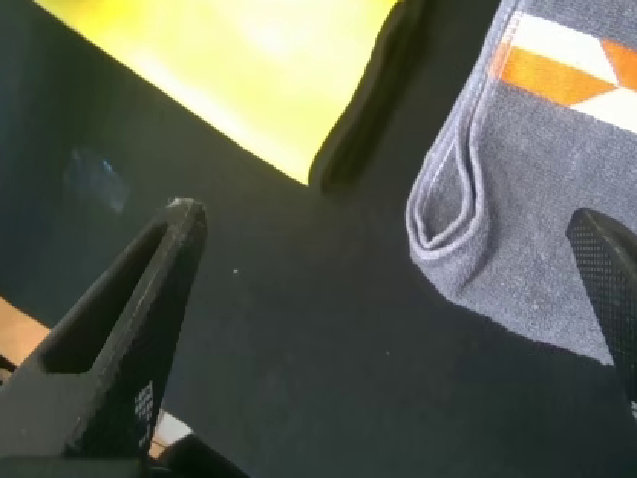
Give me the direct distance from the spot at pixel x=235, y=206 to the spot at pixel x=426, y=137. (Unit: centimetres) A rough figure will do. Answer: Somewhere around 14 centimetres.
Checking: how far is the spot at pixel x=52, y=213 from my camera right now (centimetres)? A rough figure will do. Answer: Around 42 centimetres.
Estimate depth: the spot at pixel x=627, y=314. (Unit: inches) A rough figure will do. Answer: It's roughly 4 inches from the lens.
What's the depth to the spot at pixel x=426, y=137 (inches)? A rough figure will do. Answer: I'd say 12 inches.
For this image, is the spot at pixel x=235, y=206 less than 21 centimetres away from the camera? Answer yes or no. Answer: no
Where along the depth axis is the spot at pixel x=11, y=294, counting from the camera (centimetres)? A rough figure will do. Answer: Close to 45 centimetres.
